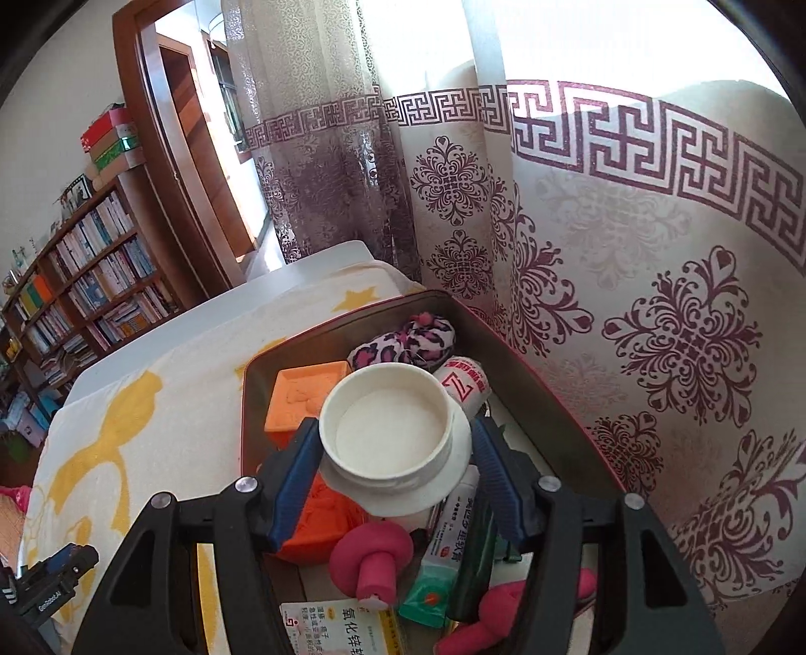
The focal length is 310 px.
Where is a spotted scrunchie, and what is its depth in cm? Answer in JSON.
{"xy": [423, 342], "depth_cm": 23.2}
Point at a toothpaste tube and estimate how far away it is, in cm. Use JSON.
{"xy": [423, 605], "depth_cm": 11.1}
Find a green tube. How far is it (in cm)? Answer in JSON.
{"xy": [471, 585], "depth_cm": 10.9}
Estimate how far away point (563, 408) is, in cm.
14.3
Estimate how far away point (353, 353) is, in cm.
23.9
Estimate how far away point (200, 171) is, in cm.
176.4
